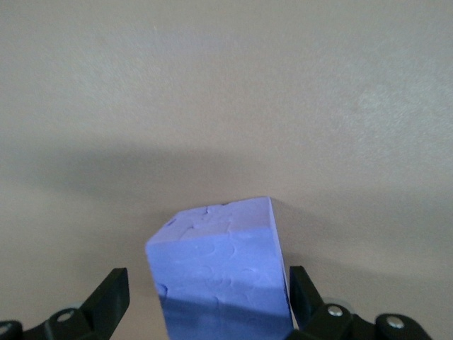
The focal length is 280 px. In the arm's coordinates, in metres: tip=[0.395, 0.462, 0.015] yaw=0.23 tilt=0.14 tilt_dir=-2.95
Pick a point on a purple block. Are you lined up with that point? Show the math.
Purple block: pixel (216, 260)
Where the gripper would land: (210, 270)
Offset right in the picture ≈ 0.011 m
Offset up in the picture ≈ 0.026 m
Picture right, in the arm's axes = (cos(yaw), sin(yaw)) = (cos(0.23), sin(0.23)) = (0.974, 0.228)
Picture up, in the arm's axes = (-sin(yaw), cos(yaw)) = (-0.228, 0.974)
Move = offset right · picture right + offset up · picture up = 0.011 · (0.974, 0.228) + 0.026 · (-0.228, 0.974) = (0.005, 0.028) m
Goal = tip + move = (0.395, 0.462) + (0.005, 0.028) = (0.400, 0.490) m
Distance to move = √(0.005² + 0.028²) = 0.028 m
Lined up (within 0.02 m)? 0.028 ≥ 0.02, so no
